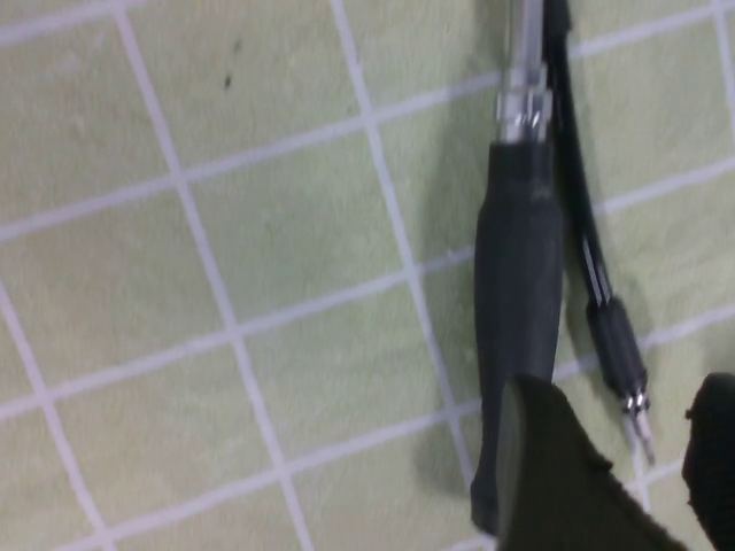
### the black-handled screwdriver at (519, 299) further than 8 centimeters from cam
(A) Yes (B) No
(A) Yes

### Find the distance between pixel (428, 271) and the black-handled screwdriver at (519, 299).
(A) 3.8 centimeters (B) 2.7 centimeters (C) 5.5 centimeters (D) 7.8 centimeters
(B) 2.7 centimeters

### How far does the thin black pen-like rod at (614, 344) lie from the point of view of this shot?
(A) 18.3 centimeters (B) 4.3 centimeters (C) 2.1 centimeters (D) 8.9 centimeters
(A) 18.3 centimeters

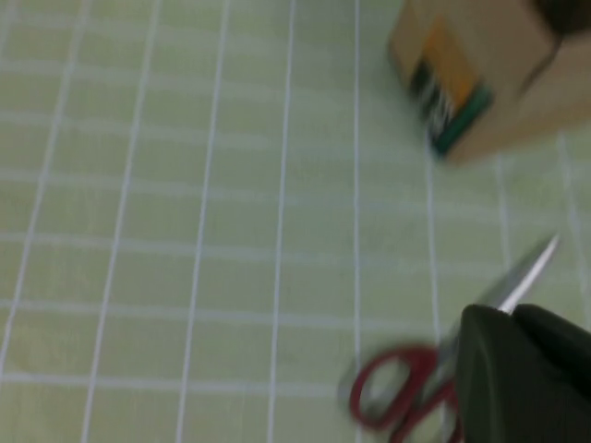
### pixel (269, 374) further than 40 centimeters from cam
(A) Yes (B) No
(B) No

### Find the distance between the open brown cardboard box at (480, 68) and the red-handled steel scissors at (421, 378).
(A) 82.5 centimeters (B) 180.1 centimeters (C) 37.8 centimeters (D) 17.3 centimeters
(D) 17.3 centimeters

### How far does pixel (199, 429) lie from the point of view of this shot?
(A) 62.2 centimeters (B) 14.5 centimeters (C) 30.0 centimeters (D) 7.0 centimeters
(C) 30.0 centimeters

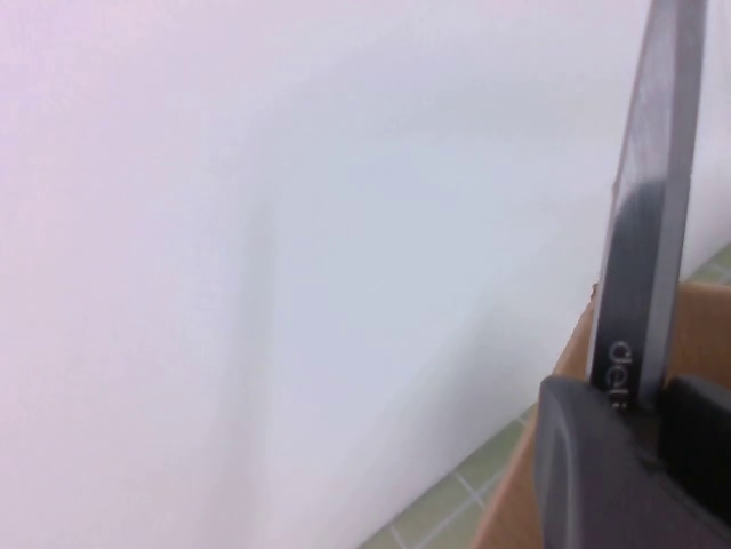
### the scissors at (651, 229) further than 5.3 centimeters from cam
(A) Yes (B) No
(A) Yes

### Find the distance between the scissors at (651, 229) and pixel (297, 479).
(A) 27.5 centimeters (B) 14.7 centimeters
(A) 27.5 centimeters

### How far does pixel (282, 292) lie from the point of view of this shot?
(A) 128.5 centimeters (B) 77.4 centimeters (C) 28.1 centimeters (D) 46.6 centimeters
(C) 28.1 centimeters

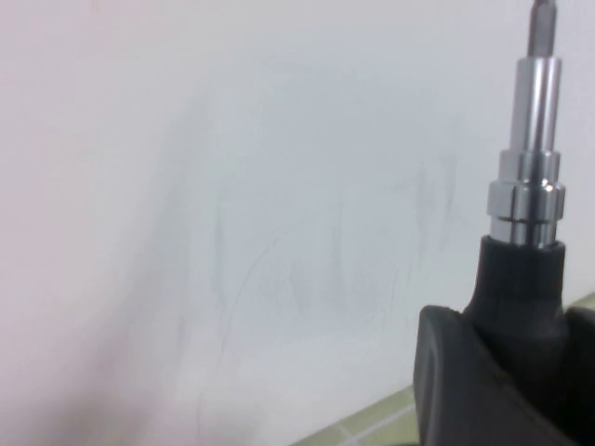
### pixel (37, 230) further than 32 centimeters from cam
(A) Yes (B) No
(B) No

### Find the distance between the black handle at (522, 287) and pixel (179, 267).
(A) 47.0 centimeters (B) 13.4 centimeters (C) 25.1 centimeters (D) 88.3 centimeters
(B) 13.4 centimeters

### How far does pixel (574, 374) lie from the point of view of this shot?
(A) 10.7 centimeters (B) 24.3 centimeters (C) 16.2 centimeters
(A) 10.7 centimeters

